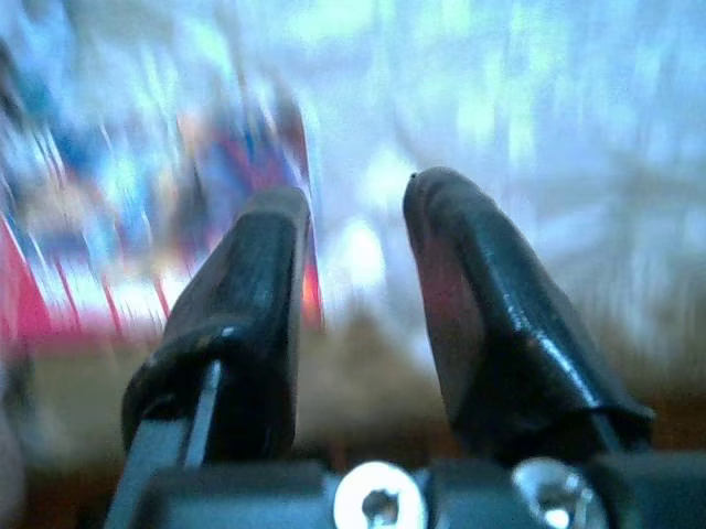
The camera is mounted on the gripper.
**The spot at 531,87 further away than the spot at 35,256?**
Yep.

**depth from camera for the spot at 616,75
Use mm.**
342

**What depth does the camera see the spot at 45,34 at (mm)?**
322

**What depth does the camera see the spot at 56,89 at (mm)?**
324

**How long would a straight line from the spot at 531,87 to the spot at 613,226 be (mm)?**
123

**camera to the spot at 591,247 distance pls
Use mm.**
309

